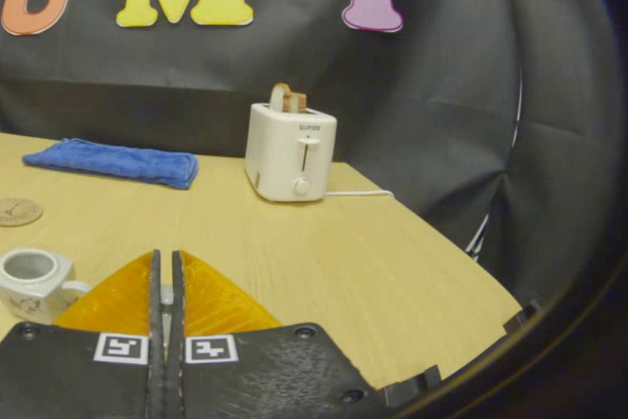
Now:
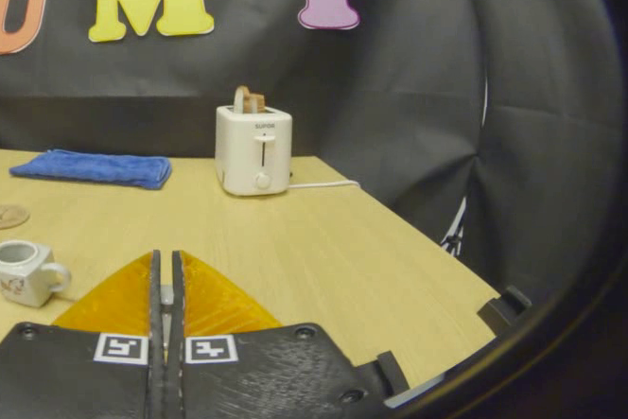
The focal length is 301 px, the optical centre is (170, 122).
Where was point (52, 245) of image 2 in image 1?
[72, 254]
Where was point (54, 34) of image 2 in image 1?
[79, 17]
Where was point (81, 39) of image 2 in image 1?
[109, 23]
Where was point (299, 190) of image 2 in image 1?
[335, 198]
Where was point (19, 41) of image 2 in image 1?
[41, 22]
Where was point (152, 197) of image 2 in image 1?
[179, 197]
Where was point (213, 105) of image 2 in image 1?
[247, 101]
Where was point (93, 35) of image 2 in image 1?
[121, 20]
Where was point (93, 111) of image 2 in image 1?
[116, 100]
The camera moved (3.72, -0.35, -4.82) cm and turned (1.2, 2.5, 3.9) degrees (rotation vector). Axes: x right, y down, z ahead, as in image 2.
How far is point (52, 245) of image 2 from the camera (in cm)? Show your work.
Same point in image 1: (72, 254)
Lens distortion: too large to triangulate
Estimated depth ≈ 35.6 cm
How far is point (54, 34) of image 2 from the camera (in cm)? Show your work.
Same point in image 1: (79, 17)
Lens distortion: too large to triangulate
Estimated depth ≈ 83.9 cm
